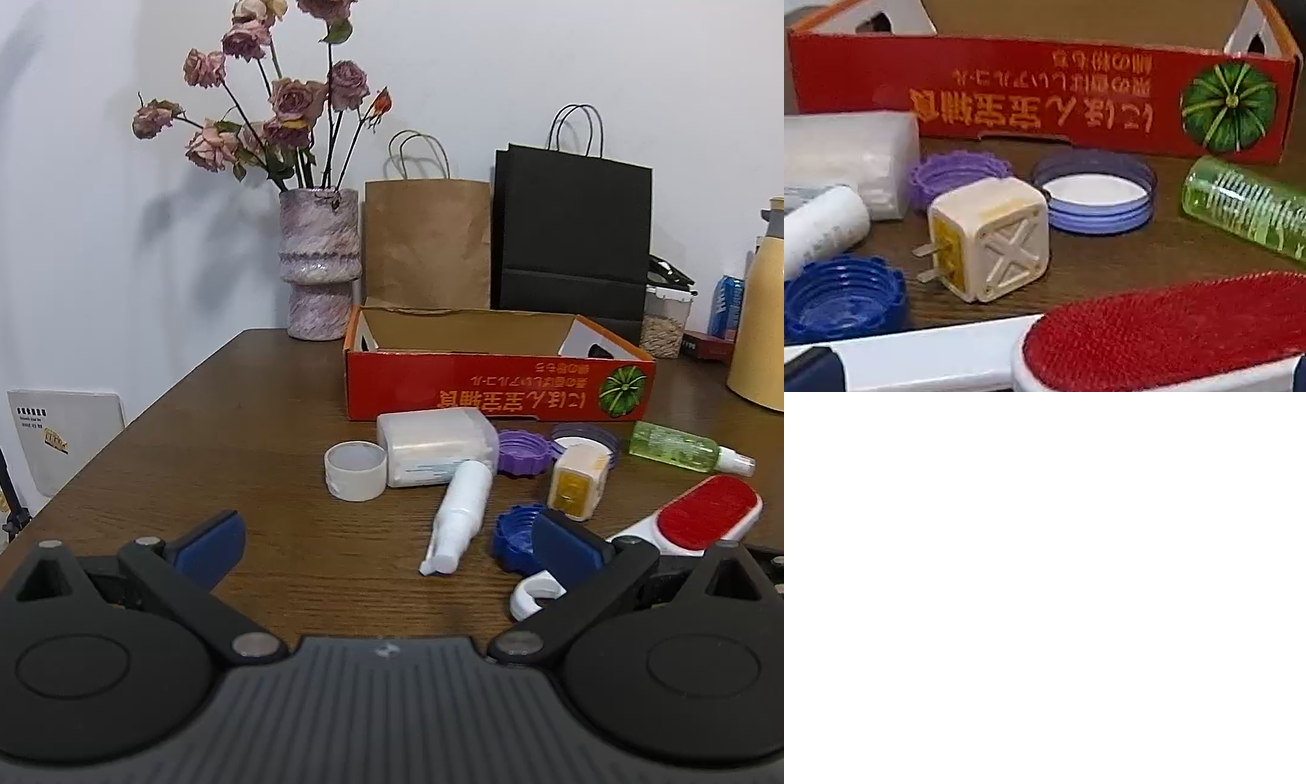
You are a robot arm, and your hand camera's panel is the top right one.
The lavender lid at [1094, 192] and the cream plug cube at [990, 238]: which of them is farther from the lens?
The lavender lid.
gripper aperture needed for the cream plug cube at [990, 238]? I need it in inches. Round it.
2 inches.
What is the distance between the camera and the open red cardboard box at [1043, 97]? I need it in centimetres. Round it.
41 centimetres.
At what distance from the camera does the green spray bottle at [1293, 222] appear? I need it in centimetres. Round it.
31 centimetres.
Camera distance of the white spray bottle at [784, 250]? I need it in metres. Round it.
0.28 metres.
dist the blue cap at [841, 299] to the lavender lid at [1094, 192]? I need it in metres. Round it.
0.16 metres.
